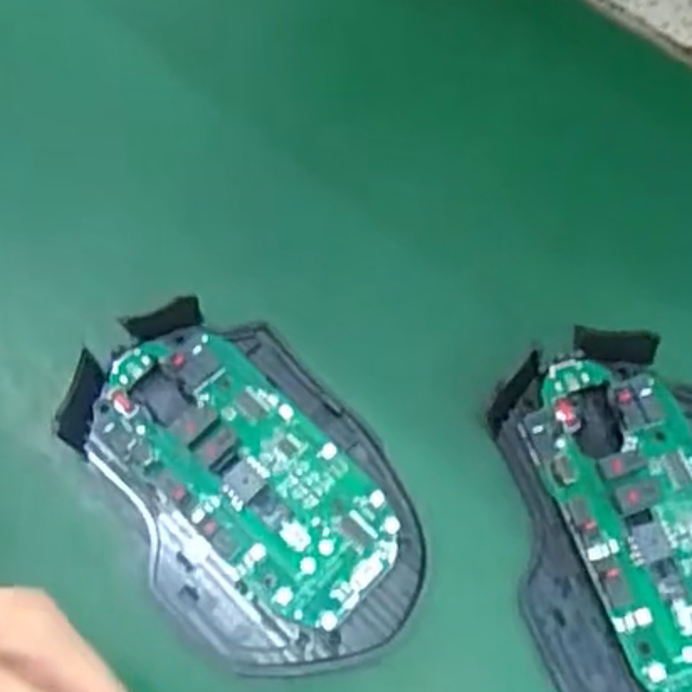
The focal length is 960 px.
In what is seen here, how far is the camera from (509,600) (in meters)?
0.292

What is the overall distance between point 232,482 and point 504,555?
8.3cm

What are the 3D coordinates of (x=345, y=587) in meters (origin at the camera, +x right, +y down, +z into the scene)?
(-0.001, 0.065, 0.271)

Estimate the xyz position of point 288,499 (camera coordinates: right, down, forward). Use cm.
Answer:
(-1.7, 4.3, 28.1)

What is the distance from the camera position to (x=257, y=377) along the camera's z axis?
11.51 inches

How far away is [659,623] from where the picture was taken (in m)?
0.270

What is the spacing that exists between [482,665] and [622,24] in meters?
0.231

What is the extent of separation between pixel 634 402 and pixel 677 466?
2.1 centimetres

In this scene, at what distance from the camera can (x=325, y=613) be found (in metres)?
0.268

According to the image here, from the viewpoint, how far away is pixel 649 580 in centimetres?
27.4

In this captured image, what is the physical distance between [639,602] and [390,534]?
68mm

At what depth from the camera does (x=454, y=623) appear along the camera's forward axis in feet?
0.971

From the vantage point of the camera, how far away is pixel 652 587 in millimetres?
273

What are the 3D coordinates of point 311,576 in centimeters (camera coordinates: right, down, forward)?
(-1.0, 6.3, 27.2)

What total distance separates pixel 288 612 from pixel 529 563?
0.071m

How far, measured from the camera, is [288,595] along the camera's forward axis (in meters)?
0.270

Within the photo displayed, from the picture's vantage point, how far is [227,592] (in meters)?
0.274

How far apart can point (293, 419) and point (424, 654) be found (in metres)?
0.079
